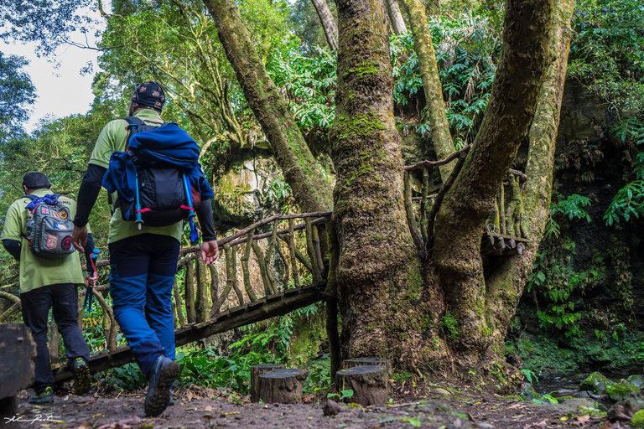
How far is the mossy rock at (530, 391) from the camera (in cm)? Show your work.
Opposite edges: (524, 383), (538, 398)
True span ≈ 23.0 cm
Span in the image = √((538 - 524)² + (398 - 383)²) = 21 px
Focal length ≈ 450 px
Depth = focal length · true span / span in the image = 450 · 23.0 / 21 = 492.9 cm
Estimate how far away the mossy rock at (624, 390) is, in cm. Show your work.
Opposite edges: (608, 397), (636, 386)
True span ≈ 36.0 cm
Span in the image = √((636 - 608)² + (397 - 386)²) = 30 px
Depth = focal length · true span / span in the image = 450 · 36.0 / 30 = 540.0 cm
